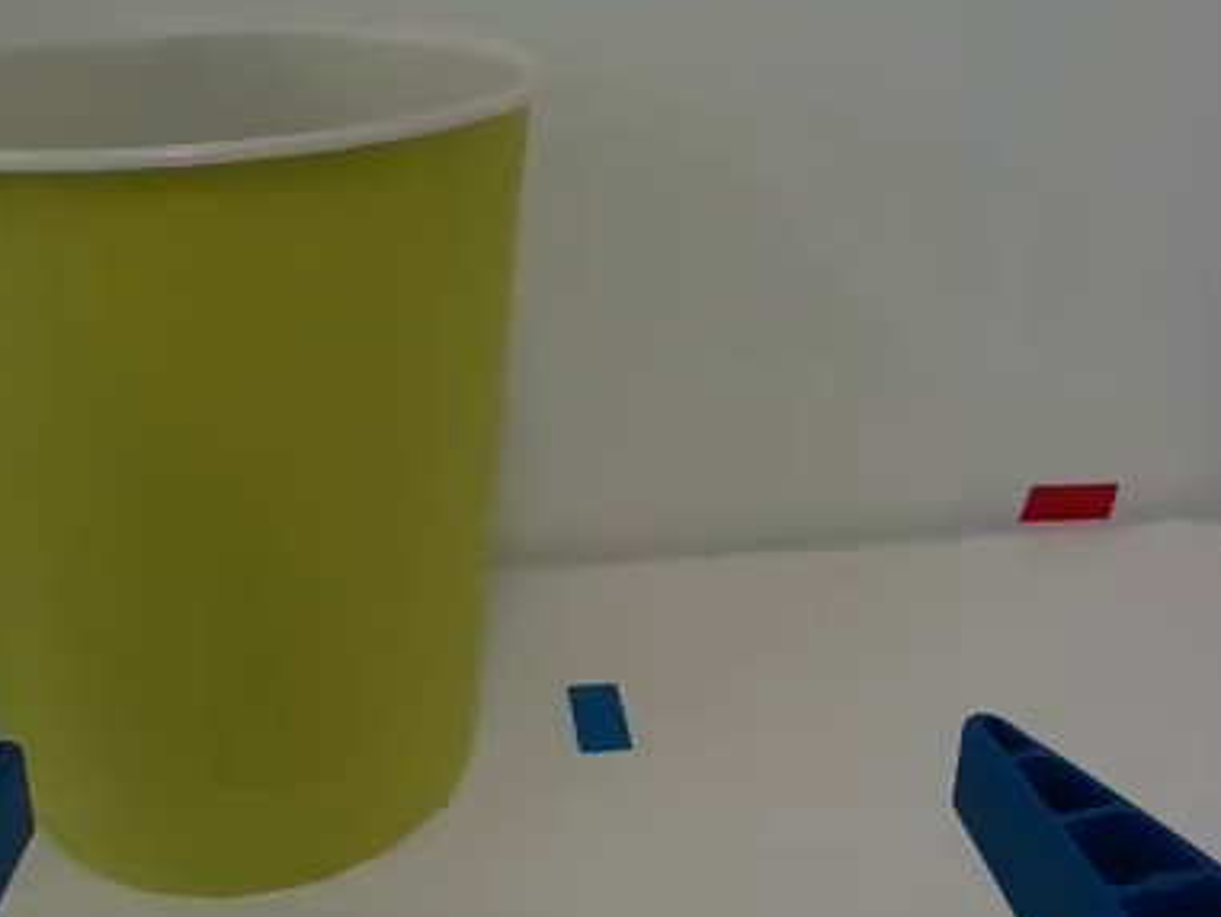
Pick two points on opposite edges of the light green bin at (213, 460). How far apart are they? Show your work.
Physical size ≈ 27.7 cm
Opposite edges: (152, 36), (152, 889)
Size in pixels = 889 − 36 = 853 px
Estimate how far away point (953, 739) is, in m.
0.443
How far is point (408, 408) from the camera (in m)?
0.336
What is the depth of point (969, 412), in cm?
54.7
